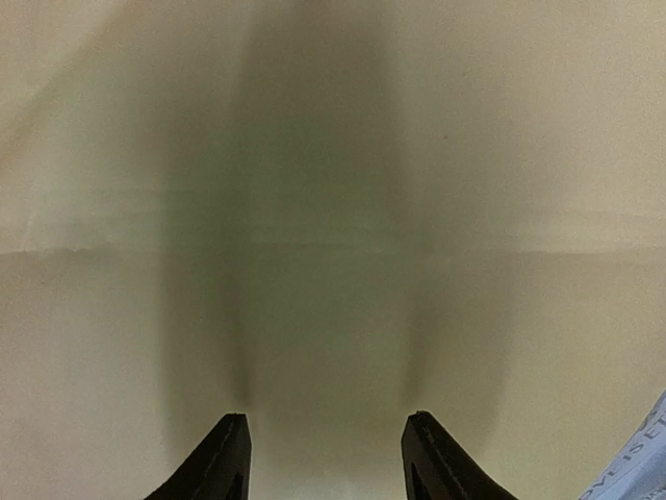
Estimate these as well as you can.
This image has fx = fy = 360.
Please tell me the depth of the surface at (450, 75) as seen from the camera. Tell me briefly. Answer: Somewhere near 9.6cm.
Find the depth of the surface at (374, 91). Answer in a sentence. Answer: Its depth is about 9.6cm.
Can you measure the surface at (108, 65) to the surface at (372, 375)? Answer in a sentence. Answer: They're about 13.2cm apart.
